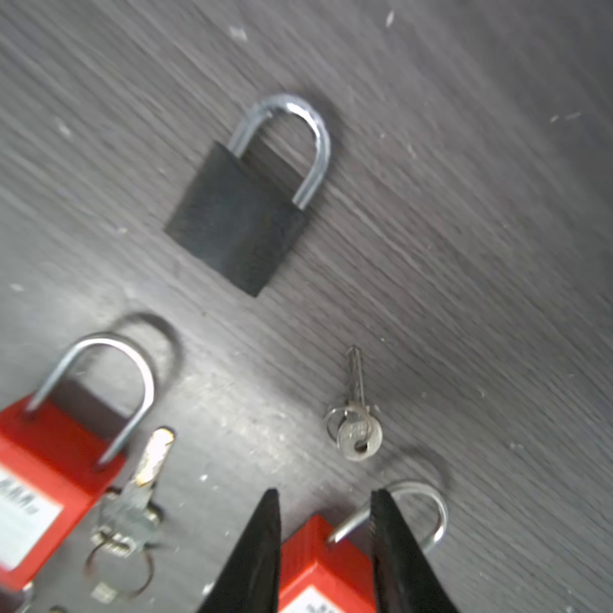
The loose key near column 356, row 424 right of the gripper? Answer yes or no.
Yes.
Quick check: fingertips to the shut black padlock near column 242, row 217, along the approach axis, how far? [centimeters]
3.7
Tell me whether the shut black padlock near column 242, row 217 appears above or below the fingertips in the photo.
Above.
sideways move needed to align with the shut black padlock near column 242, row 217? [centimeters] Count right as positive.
-2.3
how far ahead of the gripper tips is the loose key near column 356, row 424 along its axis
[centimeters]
3.2
